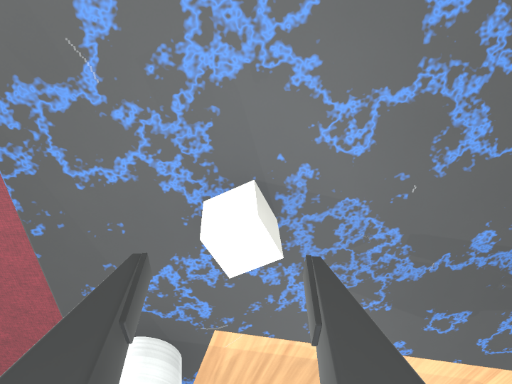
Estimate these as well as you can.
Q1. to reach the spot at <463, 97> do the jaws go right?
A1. yep

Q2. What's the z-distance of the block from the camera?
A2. 14.8 cm

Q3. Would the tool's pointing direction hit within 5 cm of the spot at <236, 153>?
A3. yep

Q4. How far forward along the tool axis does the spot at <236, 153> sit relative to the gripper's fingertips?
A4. 3.1 cm

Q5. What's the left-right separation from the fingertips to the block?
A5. right 0.6 cm

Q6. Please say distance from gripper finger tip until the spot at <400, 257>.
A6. 10.1 cm

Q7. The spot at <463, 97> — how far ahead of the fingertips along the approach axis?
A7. 3.8 cm

